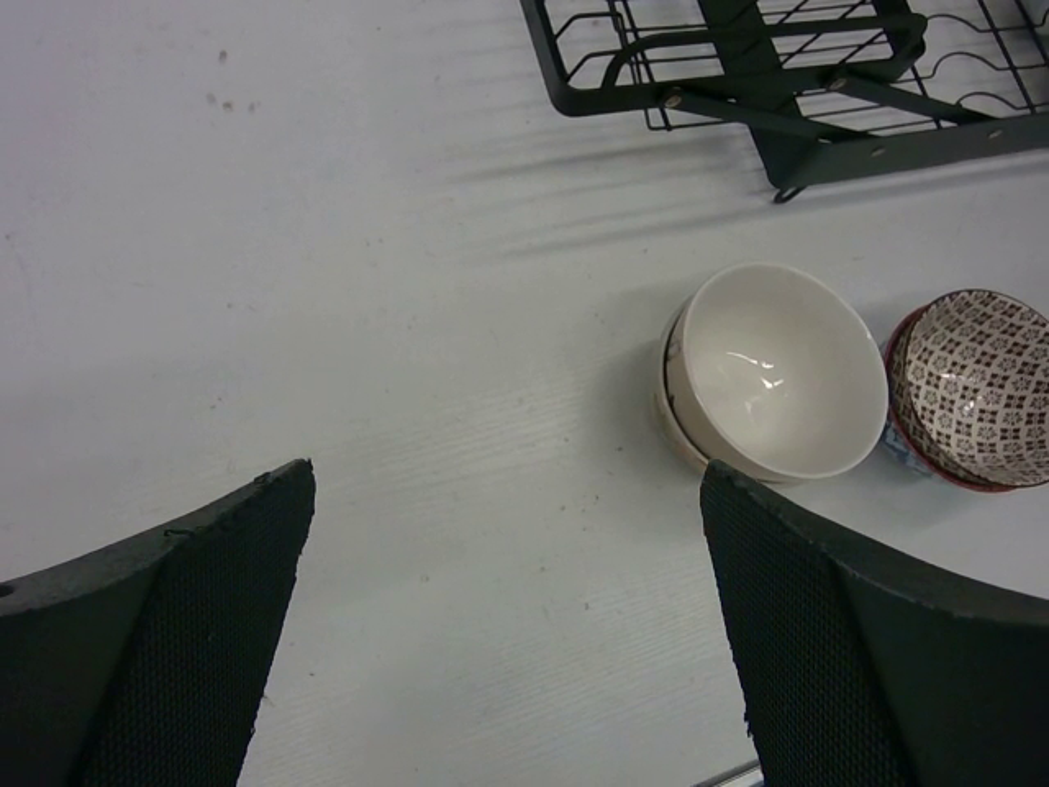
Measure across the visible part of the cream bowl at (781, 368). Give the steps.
True size: about 11.9 cm
Opposite edges: (664, 362), (886, 385)
Size in pixels = sqrt((886 - 664)^2 + (385 - 362)^2) = 223 px
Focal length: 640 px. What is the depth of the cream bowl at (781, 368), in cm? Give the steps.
Distance = focal length * true size / size in pixels = 640 * 11.9 / 223 = 34.2 cm
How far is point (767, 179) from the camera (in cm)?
43.1
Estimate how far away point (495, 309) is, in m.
0.393
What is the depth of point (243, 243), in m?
0.375
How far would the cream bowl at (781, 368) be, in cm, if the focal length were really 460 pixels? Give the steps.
Distance = focal length * true size / size in pixels = 460 * 11.9 / 223 = 24.5 cm
